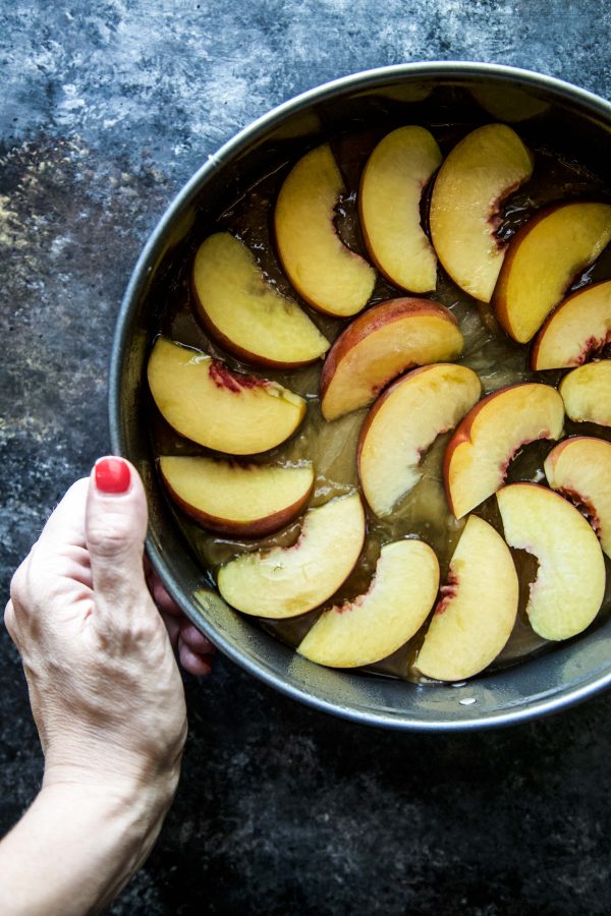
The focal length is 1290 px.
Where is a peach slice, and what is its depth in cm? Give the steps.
Location: (477, 206)
Edges: (460, 287), (493, 124)
Apparent size = sqrt((493 - 460)^2 + (287 - 124)^2) = 166 px
Real size: about 6.6 cm
Distance = focal length * real size / apparent size = 1290 * 6.6 / 166 = 51.3 cm
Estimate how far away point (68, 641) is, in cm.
45.7
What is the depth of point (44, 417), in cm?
52.7
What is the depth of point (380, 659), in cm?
51.6
